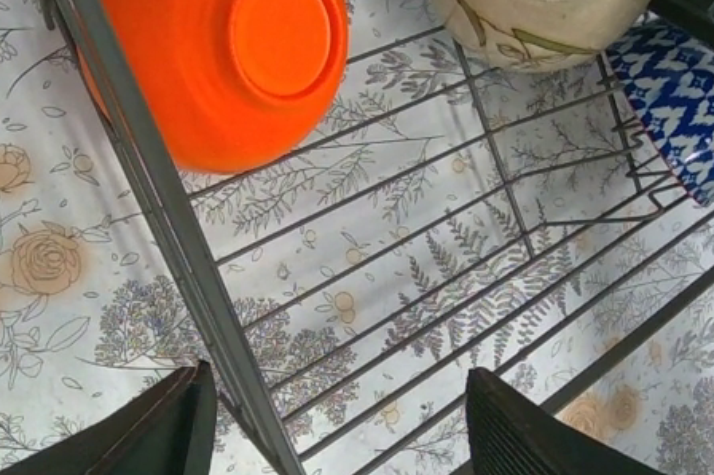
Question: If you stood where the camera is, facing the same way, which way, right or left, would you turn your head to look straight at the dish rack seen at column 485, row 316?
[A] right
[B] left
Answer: A

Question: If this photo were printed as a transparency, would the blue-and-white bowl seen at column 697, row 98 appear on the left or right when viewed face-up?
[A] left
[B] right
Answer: B

